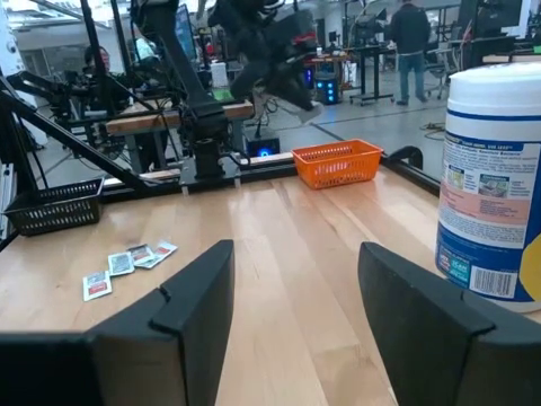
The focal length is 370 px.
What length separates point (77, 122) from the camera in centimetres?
177.4

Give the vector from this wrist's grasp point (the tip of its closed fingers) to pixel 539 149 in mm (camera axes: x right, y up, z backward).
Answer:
(195, 59, -170)

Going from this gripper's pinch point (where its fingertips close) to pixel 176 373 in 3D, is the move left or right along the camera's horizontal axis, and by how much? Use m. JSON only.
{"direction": "left", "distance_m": 0.023}

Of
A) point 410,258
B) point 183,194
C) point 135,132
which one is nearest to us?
point 410,258

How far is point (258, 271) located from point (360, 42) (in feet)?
14.667

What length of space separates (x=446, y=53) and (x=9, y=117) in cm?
449.0

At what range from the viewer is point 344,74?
4.416 metres

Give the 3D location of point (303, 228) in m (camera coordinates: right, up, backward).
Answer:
(0.048, -0.037, -0.537)

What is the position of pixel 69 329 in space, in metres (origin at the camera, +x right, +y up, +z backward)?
(-0.208, -0.131, -0.371)

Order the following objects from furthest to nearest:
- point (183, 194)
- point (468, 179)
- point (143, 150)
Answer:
point (143, 150) → point (183, 194) → point (468, 179)

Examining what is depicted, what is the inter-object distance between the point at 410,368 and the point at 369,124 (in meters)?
3.515

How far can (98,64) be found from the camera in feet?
6.585

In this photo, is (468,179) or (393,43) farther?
(393,43)

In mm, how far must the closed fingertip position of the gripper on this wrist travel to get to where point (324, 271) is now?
328

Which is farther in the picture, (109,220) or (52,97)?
(52,97)

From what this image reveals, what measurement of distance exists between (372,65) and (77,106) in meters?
3.464

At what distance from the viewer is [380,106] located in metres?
4.133

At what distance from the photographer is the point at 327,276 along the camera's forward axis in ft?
1.367

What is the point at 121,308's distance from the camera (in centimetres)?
39.8

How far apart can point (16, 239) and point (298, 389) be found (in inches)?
22.09

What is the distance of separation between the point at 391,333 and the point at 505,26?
11.947 feet

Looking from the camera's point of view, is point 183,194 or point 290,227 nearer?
point 290,227

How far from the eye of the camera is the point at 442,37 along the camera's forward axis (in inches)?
165.81

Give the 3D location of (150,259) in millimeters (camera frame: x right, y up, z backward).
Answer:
(-162, -77, -491)

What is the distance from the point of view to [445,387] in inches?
2.55

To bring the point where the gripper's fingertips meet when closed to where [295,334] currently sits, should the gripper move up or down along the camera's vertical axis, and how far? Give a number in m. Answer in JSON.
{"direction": "down", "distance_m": 0.101}

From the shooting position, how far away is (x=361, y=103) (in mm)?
4449
